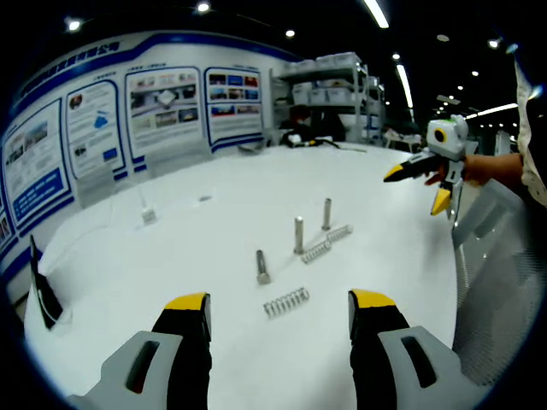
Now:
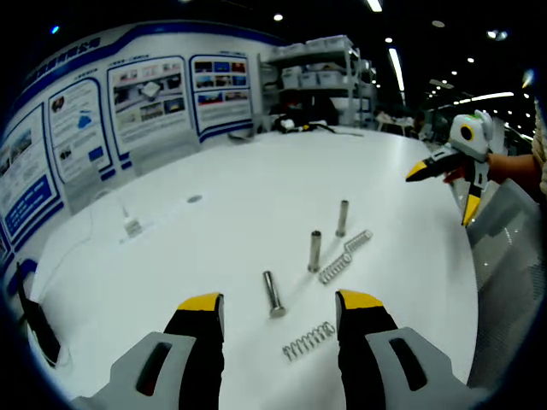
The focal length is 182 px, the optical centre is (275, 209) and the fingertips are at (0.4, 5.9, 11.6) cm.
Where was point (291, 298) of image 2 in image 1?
[277, 272]
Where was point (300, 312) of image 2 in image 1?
[282, 280]
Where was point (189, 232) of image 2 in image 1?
[197, 223]
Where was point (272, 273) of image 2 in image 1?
[263, 251]
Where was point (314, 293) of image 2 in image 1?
[297, 269]
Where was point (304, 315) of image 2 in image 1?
[286, 283]
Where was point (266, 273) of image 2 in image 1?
[258, 252]
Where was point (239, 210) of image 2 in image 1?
[242, 208]
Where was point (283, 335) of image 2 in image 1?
[266, 296]
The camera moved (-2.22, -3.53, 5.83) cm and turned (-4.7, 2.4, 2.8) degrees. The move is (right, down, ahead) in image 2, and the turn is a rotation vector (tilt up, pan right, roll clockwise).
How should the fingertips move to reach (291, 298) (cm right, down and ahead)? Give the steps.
In image 1: (277, 272)
Lens distortion: too large to triangulate
Depth ≈ 18.4 cm
Right of the camera ≈ 1.7 cm
Down from the camera ≈ 9.9 cm
Offset = (right, down, depth) − fingertips = (1.7, 9.9, 18.4) − (0.4, 5.9, 11.6) = (1.3, 4.0, 6.8) cm
If I closed now, would that point be between the fingertips? no
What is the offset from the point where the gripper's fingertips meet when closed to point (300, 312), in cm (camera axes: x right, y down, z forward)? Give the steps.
In image 1: (282, 280)
Lens distortion: too large to triangulate
Depth ≈ 16.8 cm
Right of the camera ≈ 2.6 cm
Down from the camera ≈ 10.8 cm
Offset = (right, down, depth) − fingertips = (2.6, 10.8, 16.8) − (0.4, 5.9, 11.6) = (2.2, 4.9, 5.2) cm
If I closed now, would that point be between the fingertips? no
